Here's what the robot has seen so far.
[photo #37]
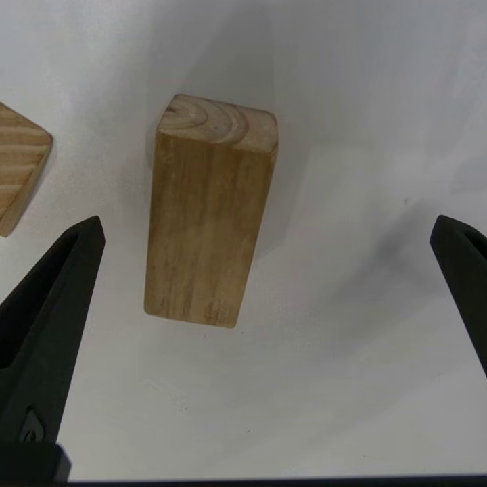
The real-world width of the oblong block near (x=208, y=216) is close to 3 centimeters.
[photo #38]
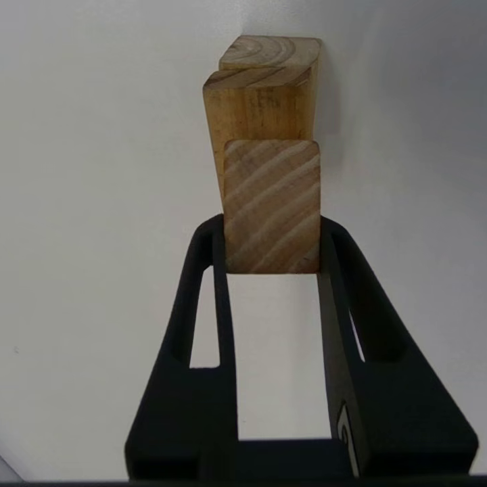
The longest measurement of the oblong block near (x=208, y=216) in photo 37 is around 7 centimeters.
